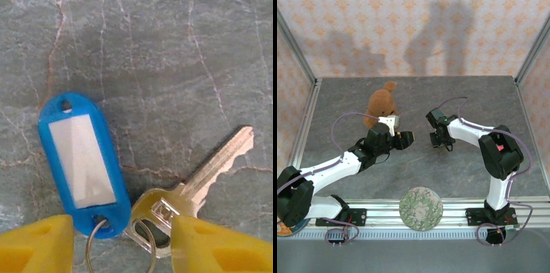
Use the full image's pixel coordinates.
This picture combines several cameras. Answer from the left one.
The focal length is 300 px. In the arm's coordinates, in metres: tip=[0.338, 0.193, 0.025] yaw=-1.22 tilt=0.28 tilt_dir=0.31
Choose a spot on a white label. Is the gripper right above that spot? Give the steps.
White label: at (82, 163)
Spot straight below the gripper: (123, 224)
Offset right in the picture ≈ -0.012 m
Offset up in the picture ≈ 0.020 m
Picture right, in the arm's axes = (cos(yaw), sin(yaw)) = (cos(-1.22), sin(-1.22)) = (0.344, -0.939)
Picture up, in the arm's axes = (-sin(yaw), cos(yaw)) = (0.939, 0.344)
Move = offset right * picture right + offset up * picture up = -0.012 * (0.344, -0.939) + 0.020 * (0.939, 0.344) = (0.015, 0.018) m
Goal = tip + move = (0.338, 0.193) + (0.015, 0.018) = (0.353, 0.211) m
Length of the move = sqrt(0.015^2 + 0.018^2) = 0.023 m
Lined up (within 0.02 m)? 0.023 >= 0.02, so no
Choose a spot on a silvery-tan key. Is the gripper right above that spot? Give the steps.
Silvery-tan key: at (203, 173)
Spot straight below the gripper: (123, 224)
Offset right in the picture ≈ 0.027 m
Offset up in the picture ≈ 0.016 m
Picture right, in the arm's axes = (cos(yaw), sin(yaw)) = (cos(-1.22), sin(-1.22)) = (0.344, -0.939)
Picture up, in the arm's axes = (-sin(yaw), cos(yaw)) = (0.939, 0.344)
Move = offset right * picture right + offset up * picture up = 0.027 * (0.344, -0.939) + 0.016 * (0.939, 0.344) = (0.024, -0.020) m
Goal = tip + move = (0.338, 0.193) + (0.024, -0.020) = (0.362, 0.173) m
Length of the move = sqrt(0.024^2 + (-0.020)^2) = 0.031 m
Lined up (within 0.02 m)? 0.031 >= 0.02, so no
